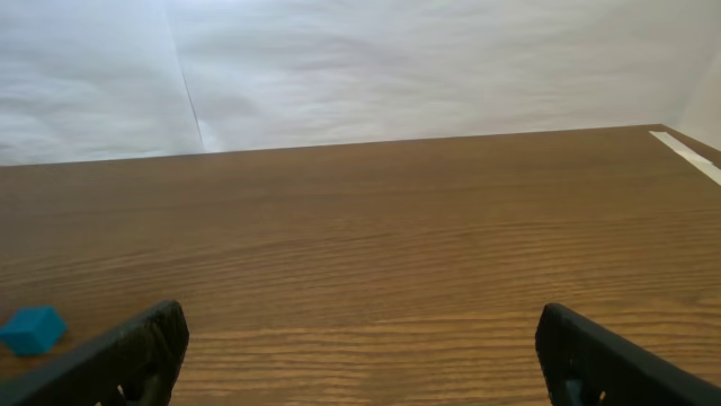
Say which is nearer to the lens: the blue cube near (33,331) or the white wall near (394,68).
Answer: The blue cube.
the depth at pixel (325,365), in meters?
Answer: 0.280 meters.
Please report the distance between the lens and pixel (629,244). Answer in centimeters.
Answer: 38.3 centimeters.
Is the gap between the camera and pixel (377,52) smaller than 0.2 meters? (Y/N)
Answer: N.
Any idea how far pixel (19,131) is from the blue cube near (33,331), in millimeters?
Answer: 479 millimeters.
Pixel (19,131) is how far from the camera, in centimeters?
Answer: 59.7 centimeters.
